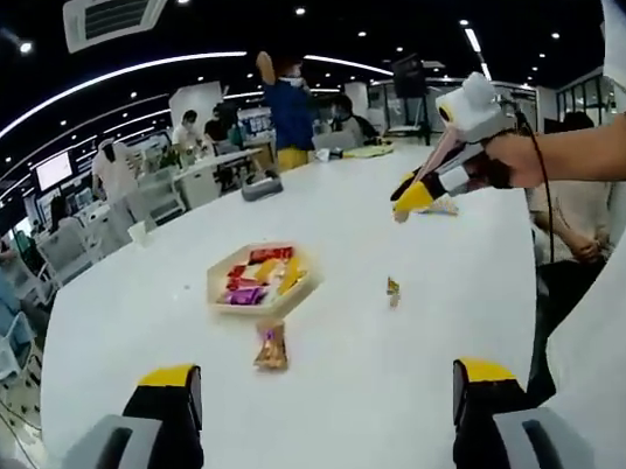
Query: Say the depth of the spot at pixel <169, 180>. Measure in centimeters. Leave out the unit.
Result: 242.0
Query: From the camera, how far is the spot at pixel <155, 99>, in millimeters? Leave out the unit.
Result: 4385
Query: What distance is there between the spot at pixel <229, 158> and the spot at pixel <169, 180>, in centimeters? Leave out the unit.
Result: 86.0
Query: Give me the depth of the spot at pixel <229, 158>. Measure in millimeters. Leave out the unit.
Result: 2988
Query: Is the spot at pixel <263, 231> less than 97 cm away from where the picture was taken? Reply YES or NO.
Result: YES
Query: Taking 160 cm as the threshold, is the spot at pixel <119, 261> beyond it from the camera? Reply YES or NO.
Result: NO
